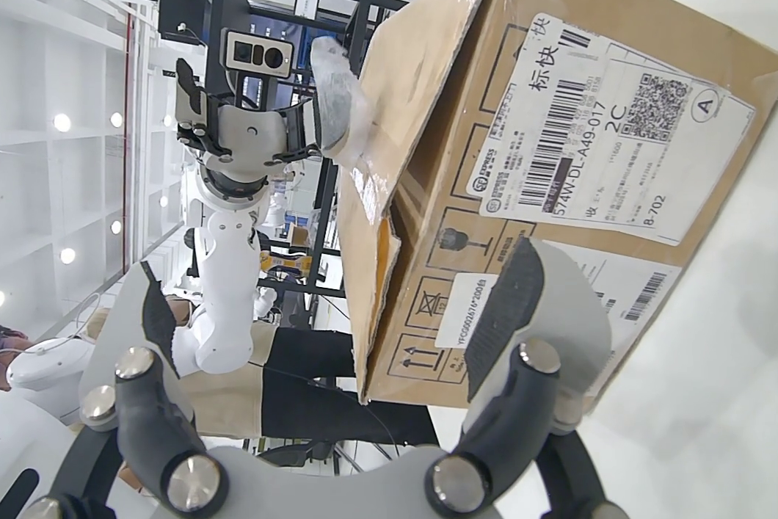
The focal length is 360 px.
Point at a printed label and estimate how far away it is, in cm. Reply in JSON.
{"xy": [469, 291], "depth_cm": 18.7}
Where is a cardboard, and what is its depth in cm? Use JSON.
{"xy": [440, 63], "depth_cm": 15.5}
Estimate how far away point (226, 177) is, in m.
0.339
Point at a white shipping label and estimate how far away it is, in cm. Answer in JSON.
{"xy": [600, 136], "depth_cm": 15.7}
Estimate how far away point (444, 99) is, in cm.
16.0
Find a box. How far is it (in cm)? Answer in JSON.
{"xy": [547, 98], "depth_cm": 14.8}
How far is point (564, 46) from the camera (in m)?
0.140
